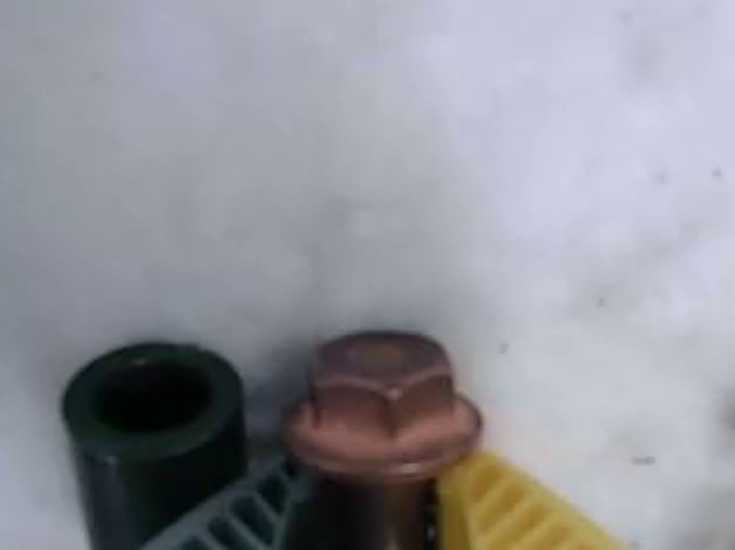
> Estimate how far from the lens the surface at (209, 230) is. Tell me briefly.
The z-distance from the camera to the surface at (209, 230) is 11.0 centimeters.
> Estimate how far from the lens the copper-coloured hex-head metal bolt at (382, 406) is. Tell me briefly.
The z-distance from the camera to the copper-coloured hex-head metal bolt at (382, 406) is 10.6 centimeters.
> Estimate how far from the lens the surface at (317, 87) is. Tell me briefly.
The z-distance from the camera to the surface at (317, 87) is 10.1 centimeters.
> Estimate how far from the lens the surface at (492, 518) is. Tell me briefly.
The z-distance from the camera to the surface at (492, 518) is 10.7 centimeters.
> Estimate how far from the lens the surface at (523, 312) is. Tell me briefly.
The z-distance from the camera to the surface at (523, 312) is 11.2 centimeters.
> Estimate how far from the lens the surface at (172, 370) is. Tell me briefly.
The z-distance from the camera to the surface at (172, 370) is 11.5 centimeters.
